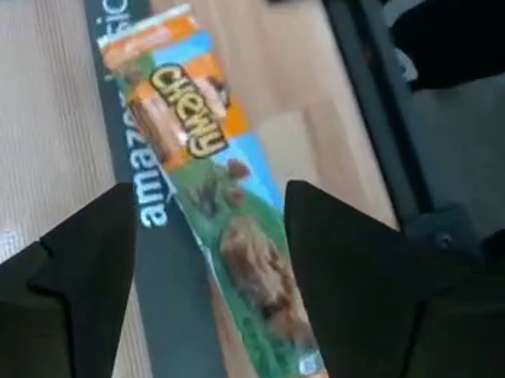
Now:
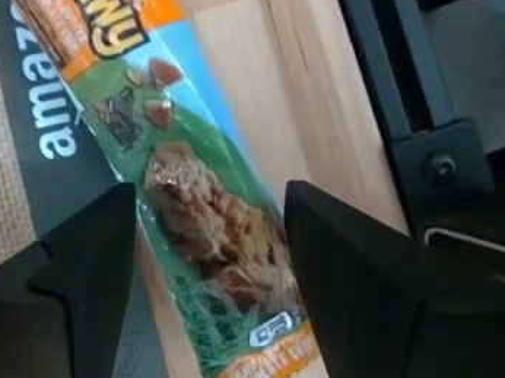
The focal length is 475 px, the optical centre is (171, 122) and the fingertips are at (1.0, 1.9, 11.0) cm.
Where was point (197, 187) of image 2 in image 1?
[260, 250]
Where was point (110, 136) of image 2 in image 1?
[196, 211]
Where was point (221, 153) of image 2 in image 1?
[278, 227]
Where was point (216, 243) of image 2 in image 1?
[274, 292]
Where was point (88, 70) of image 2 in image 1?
[184, 165]
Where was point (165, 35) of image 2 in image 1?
[239, 142]
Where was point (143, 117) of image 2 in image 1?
[222, 199]
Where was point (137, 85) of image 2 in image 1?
[219, 177]
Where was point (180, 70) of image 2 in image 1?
[249, 168]
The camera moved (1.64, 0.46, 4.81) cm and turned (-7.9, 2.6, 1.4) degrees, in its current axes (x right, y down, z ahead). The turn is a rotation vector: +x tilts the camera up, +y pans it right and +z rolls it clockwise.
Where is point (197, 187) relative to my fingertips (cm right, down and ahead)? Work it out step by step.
In image 1: (260, 250)
Lens distortion: small
Corrected for the turn = (260, 250) rotated by (7.9, -2.6, -1.4) degrees = (238, 179)
Disparity in x = 238 - 197 = 41 px
Pixels from centre = 238 - 171 = 67 px
Depth = (focal length · move right - pixels from centre · move ahead) / disparity = (475 · 1.64 - 67 · 4.81) / 41 = (779 - 322.27) / 41 = 456.73 / 41 = 11.1 cm
Right of the camera = (x - centre x) · depth / focal length = (197 - 171) · 11.1 / 475 = 0.6 cm
Down from the camera = (y - centre y) · depth / focal length = (187 - 122) · 11.1 / 475 = 1.5 cm
From the fingertips = (right, down, depth) - fingertips = (0.6, 1.5, 11.1) - (1.0, 1.9, 11.0) = (-0.4, -0.4, 0.1) cm
Is that point where the fingertips would close? yes
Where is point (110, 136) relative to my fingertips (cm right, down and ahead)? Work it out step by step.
In image 1: (196, 211)
Lens distortion: small
Corrected for the turn = (196, 211) rotated by (7.9, -2.6, -1.4) degrees = (176, 144)
Disparity in x = 176 - 110 = 66 px
Pixels from centre = 176 - 171 = 5 px
Depth = (focal length · move right - pixels from centre · move ahead) / disparity = (475 · 1.64 - 5 · 4.81) / 66 = (779 - 24.05) / 66 = 754.95 / 66 = 11.4 cm
Right of the camera = (x - centre x) · depth / focal length = (110 - 171) · 11.4 / 475 = -1.5 cm
Down from the camera = (y - centre y) · depth / focal length = (136 - 122) · 11.4 / 475 = 0.3 cm
From the fingertips = (right, down, depth) - fingertips = (-1.5, 0.3, 11.4) - (1.0, 1.9, 11.0) = (-2.5, -1.6, 0.4) cm
Is that point where the fingertips would close? maybe
